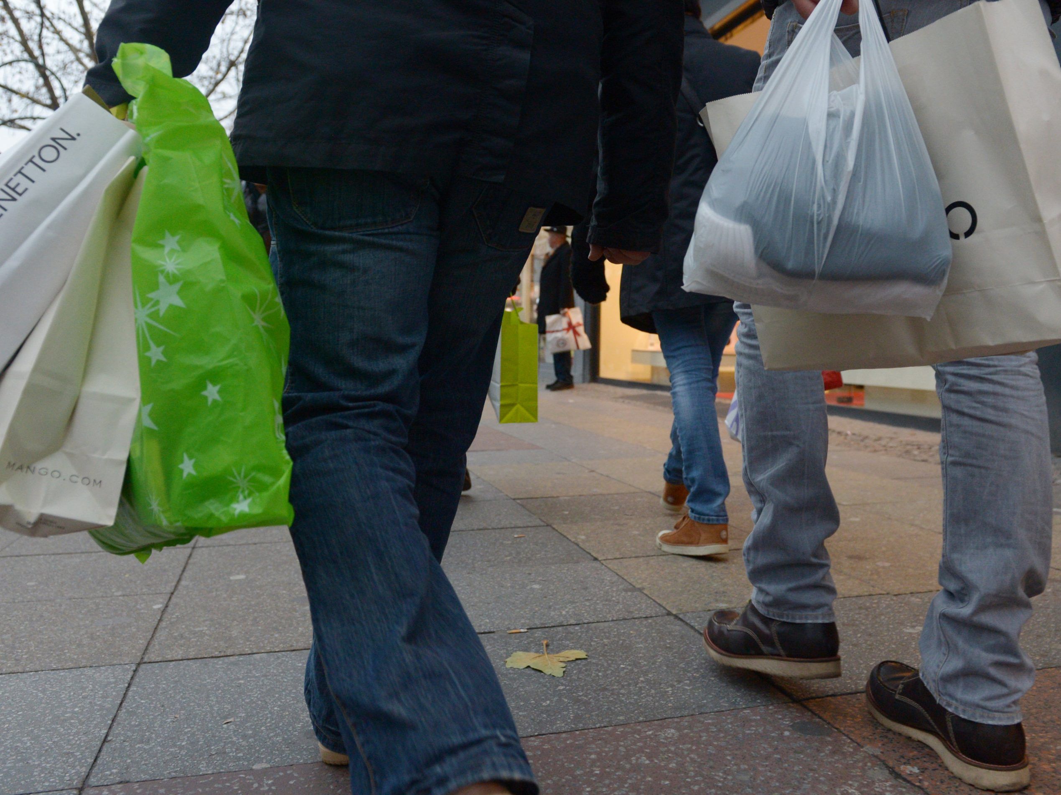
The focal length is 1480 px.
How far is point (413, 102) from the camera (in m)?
2.174
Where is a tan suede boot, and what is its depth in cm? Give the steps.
Location: (694, 538)
Opposite edges: (656, 538), (728, 538)
Span in the image = 728 − 656 = 72 px
Actual span ≈ 18.8 cm
Depth = focal length × actual span ÷ span in the image = 1480 × 18.8 ÷ 72 = 386.4 cm
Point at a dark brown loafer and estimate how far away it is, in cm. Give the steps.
Location: (772, 644)
Opposite edges: (703, 632), (839, 657)
Span in the image = √((839 − 703)² + (657 − 632)²) = 138 px
Actual span ≈ 25.9 cm
Depth = focal length × actual span ÷ span in the image = 1480 × 25.9 ÷ 138 = 277.8 cm
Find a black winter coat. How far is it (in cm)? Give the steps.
Location: (687, 177)
Opposite edges: (646, 330), (723, 44)
Span in the image = √((723 − 646)² + (330 − 44)²) = 296 px
Actual span ≈ 78.7 cm
Depth = focal length × actual span ÷ span in the image = 1480 × 78.7 ÷ 296 = 393.5 cm
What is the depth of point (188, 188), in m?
2.003
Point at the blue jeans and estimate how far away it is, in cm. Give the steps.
Location: (972, 516)
Opposite edges: (736, 373), (1029, 608)
Span in the image = √((1029 − 736)² + (608 − 373)²) = 376 px
Actual span ≈ 64.7 cm
Depth = focal length × actual span ÷ span in the image = 1480 × 64.7 ÷ 376 = 254.7 cm
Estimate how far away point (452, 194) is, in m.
2.234
